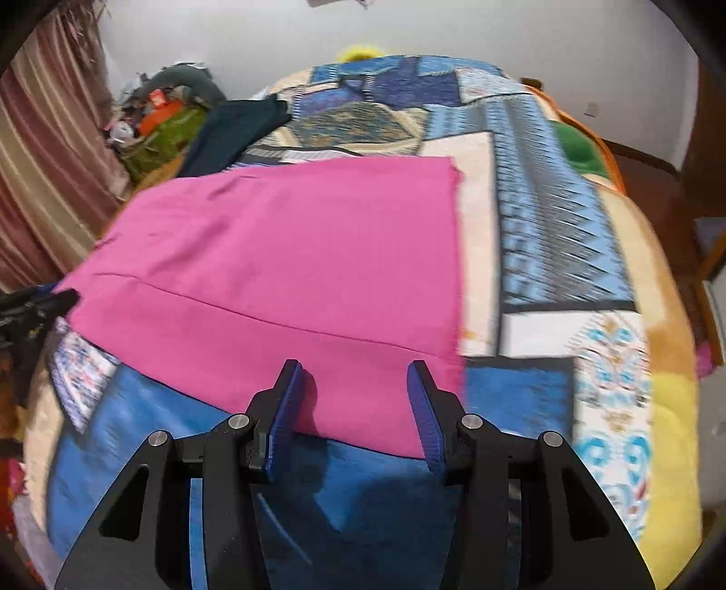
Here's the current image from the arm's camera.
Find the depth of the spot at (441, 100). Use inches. approximately 15.4 inches
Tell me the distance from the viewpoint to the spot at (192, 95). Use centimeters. approximately 110.7 centimeters
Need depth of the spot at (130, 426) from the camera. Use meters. approximately 0.086 meters
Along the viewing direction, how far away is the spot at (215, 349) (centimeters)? approximately 11.8 centimeters
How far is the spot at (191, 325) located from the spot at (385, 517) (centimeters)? approximately 12.4 centimeters
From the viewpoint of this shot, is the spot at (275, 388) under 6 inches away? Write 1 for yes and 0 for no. 1
